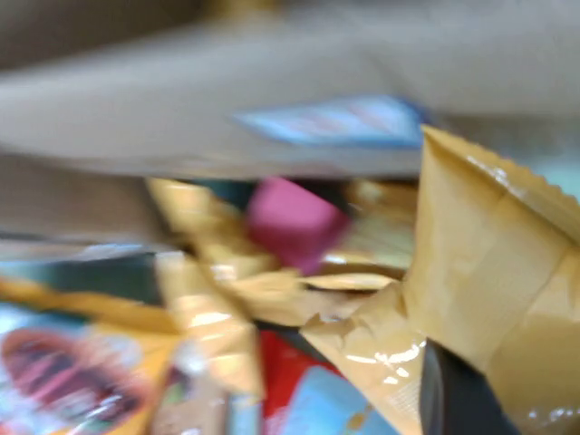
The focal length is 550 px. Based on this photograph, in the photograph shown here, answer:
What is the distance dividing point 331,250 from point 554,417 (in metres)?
0.19

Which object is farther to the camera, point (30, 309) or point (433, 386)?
point (30, 309)

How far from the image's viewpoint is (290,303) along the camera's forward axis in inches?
11.81

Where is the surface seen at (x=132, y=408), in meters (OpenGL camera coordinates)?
(-0.085, -0.098, -0.302)

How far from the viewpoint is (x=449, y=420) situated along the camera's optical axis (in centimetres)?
8.4

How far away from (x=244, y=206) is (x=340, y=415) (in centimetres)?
12.5

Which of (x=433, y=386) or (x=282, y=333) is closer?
(x=433, y=386)

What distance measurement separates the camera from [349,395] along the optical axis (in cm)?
29.9

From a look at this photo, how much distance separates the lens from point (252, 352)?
0.31 metres

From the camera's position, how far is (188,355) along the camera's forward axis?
317 mm

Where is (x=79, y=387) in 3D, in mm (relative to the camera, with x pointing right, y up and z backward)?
(-114, -86, -302)

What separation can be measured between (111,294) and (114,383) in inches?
2.22

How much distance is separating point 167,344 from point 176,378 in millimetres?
20

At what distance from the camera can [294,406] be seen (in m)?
0.31

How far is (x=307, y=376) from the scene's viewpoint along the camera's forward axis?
309mm

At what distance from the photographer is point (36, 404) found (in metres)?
0.30

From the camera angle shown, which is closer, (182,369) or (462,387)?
(462,387)

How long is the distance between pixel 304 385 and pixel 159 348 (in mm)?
84

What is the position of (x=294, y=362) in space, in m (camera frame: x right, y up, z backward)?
(0.003, -0.076, -0.314)

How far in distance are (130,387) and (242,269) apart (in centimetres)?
9.0

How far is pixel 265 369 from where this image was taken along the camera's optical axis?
1.040 ft
